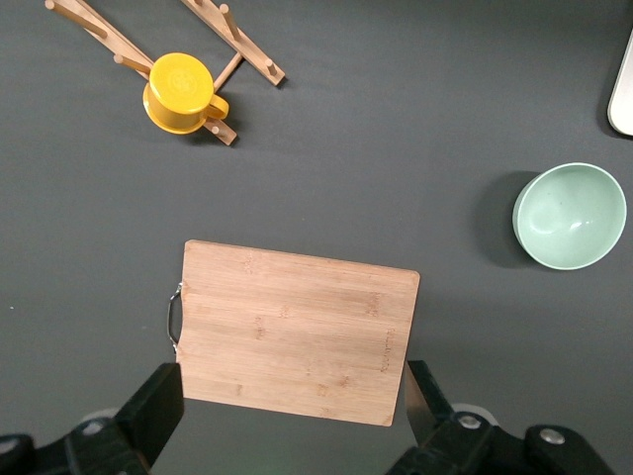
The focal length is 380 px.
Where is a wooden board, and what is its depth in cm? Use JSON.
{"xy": [293, 333], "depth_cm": 55.3}
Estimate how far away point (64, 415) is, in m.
0.595
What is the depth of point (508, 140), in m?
0.515
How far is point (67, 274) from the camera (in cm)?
56.0
